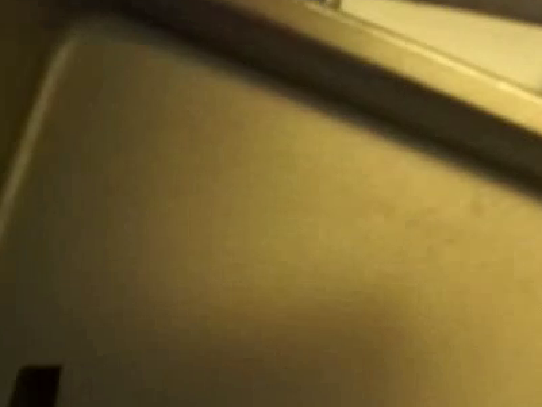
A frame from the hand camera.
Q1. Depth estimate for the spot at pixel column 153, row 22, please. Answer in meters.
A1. The depth is 0.240 m.

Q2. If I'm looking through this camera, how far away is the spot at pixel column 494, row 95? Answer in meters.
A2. I'd estimate 0.210 m.

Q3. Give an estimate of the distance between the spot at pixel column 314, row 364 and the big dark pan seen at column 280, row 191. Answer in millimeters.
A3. Looks like 49 mm.

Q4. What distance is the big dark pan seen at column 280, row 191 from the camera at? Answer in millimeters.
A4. That's 257 mm.

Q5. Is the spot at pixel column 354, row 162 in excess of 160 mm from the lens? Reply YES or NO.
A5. YES

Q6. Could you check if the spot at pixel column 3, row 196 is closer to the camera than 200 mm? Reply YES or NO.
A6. NO

